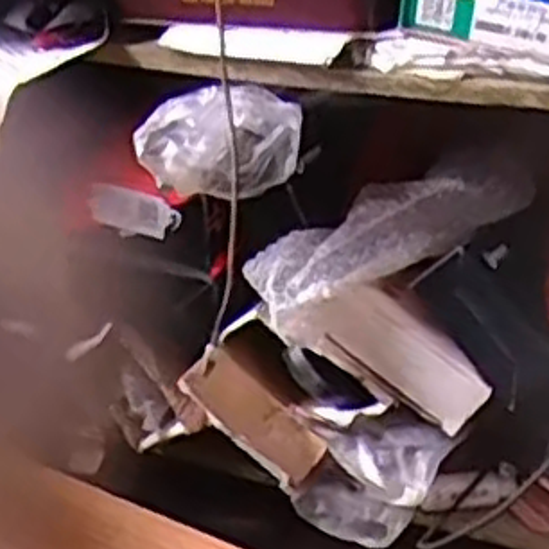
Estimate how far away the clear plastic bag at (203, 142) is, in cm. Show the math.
Edges: (132, 142), (300, 142)
Real size: about 11.9 cm
Apparent size = 300 - 132 = 168 px
Focal length: about 1040 px
Distance from the camera = focal length * real size / apparent size = 1040 * 11.9 / 168 = 73.7 cm
